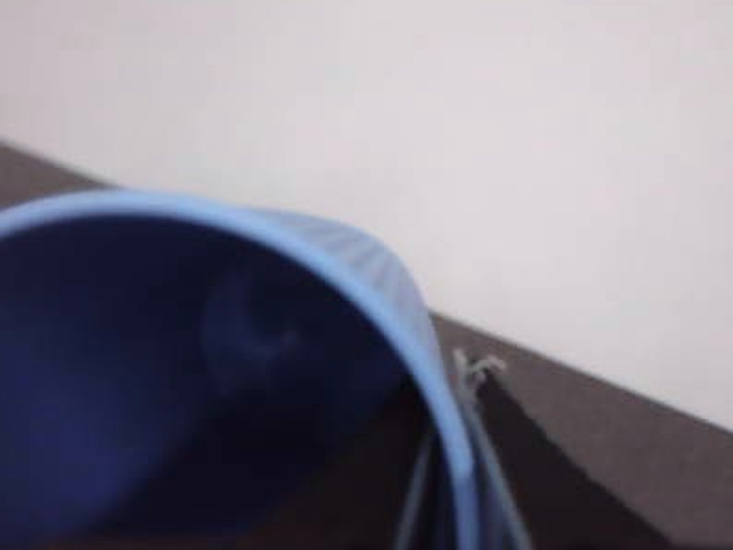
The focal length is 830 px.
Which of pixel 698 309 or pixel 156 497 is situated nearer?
pixel 156 497

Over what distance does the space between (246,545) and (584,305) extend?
854 millimetres

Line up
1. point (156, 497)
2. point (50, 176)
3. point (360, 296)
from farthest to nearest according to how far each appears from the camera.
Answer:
point (50, 176) → point (156, 497) → point (360, 296)

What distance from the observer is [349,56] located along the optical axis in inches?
34.22

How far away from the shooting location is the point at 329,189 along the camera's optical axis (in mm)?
953

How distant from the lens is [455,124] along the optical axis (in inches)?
33.60

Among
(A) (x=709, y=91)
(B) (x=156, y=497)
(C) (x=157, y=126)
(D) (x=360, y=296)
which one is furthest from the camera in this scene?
(C) (x=157, y=126)

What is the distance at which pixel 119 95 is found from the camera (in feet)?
3.331

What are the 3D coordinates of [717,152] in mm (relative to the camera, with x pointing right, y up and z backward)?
(332, 116, -755)

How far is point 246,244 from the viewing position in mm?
204

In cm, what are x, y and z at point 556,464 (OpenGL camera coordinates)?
(2.2, -2.2, -9.7)

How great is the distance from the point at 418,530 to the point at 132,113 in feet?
3.247

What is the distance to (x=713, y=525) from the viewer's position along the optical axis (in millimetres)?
737

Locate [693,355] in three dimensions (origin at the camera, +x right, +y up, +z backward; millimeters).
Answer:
(342, -85, -850)

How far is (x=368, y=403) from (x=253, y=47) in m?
0.765

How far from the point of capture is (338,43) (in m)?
0.868

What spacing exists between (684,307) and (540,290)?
15.2 cm

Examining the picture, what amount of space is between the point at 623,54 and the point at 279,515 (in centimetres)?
74.7

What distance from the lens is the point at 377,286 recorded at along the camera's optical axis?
4.10 inches

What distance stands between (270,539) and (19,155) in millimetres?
1148

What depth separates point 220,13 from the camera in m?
0.911

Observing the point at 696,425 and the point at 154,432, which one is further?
the point at 696,425

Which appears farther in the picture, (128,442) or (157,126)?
(157,126)
